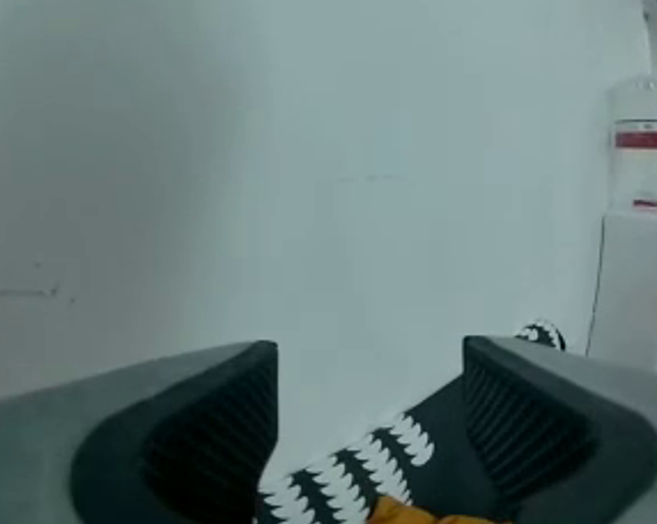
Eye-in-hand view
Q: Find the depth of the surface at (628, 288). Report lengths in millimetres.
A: 977 millimetres
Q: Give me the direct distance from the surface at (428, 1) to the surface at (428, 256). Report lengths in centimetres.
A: 37.4 centimetres
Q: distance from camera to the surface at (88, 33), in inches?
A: 8.6 inches
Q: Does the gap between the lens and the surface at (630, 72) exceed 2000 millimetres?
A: no
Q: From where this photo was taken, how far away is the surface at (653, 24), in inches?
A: 80.6 inches
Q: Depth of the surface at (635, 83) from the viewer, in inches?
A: 31.6 inches
